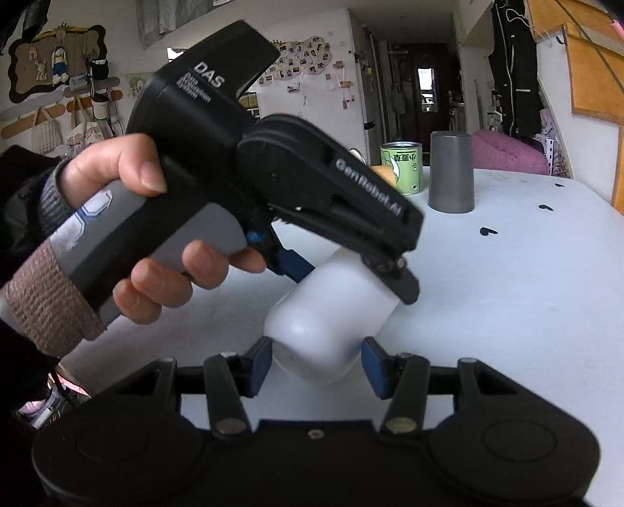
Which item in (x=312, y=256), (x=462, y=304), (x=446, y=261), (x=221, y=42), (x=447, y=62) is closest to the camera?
(x=221, y=42)

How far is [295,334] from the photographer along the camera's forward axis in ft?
0.404

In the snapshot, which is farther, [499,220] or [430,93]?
[430,93]

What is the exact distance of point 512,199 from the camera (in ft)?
1.289

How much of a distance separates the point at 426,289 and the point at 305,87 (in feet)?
9.489

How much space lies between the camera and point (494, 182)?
1.555 ft

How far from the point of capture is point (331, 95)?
8.048 ft

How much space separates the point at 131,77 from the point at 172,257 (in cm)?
275.8

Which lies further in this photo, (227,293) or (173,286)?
(227,293)

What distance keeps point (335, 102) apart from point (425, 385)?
2929 mm

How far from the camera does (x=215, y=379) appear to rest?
0.074 meters

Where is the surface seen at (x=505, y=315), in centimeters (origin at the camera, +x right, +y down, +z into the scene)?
(14.8, 3.6, 19.4)

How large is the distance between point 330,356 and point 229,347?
12.2cm

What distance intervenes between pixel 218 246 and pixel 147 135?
2.44 inches

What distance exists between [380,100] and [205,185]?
12.209 ft

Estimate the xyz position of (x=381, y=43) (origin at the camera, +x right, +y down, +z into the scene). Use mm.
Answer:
(897, -3250, 3144)

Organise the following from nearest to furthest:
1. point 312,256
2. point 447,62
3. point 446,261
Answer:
point 446,261, point 312,256, point 447,62

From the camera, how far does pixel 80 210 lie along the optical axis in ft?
0.295

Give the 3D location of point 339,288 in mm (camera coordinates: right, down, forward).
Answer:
(10, 8, 137)

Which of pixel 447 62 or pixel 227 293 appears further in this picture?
pixel 447 62

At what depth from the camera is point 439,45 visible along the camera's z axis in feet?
9.795

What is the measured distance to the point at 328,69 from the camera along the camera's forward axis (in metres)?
2.302

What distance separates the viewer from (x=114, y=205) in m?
0.095
